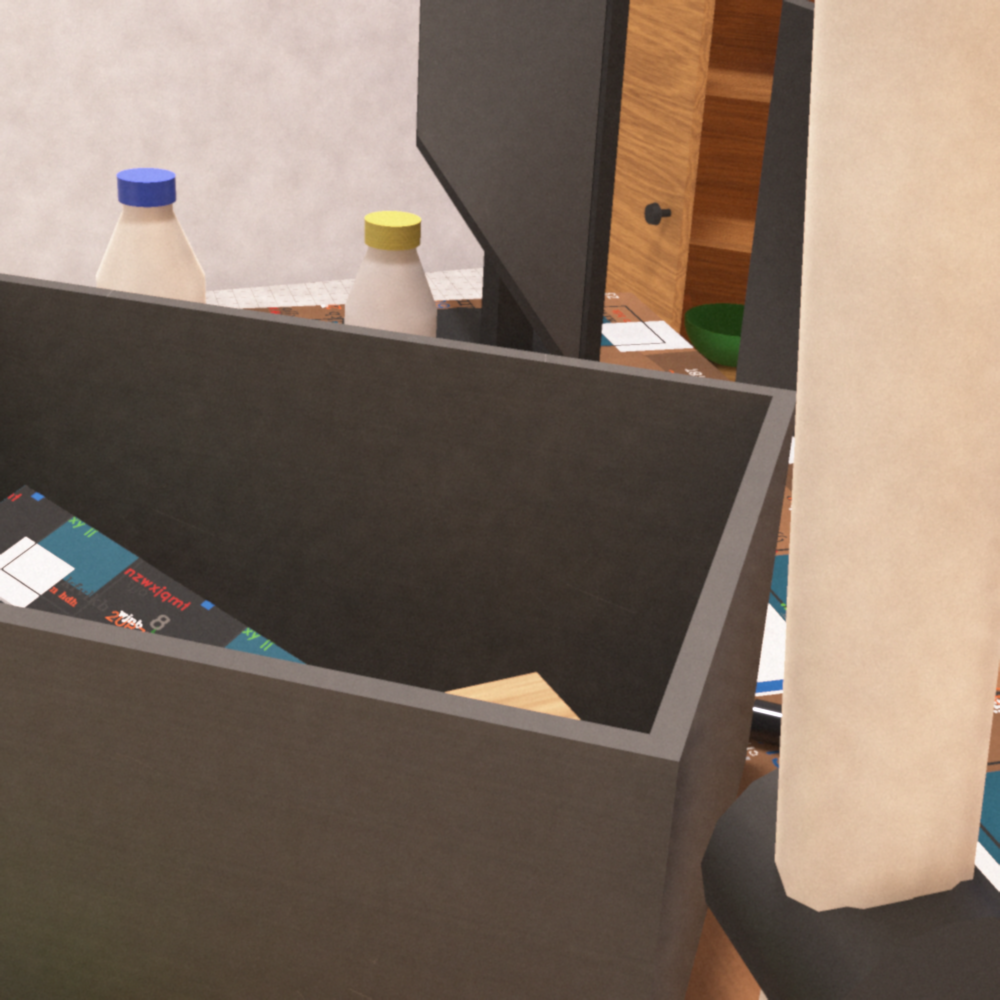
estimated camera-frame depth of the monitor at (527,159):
88.3 cm
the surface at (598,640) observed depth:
65.9 cm
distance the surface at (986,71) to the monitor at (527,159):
65.9 cm
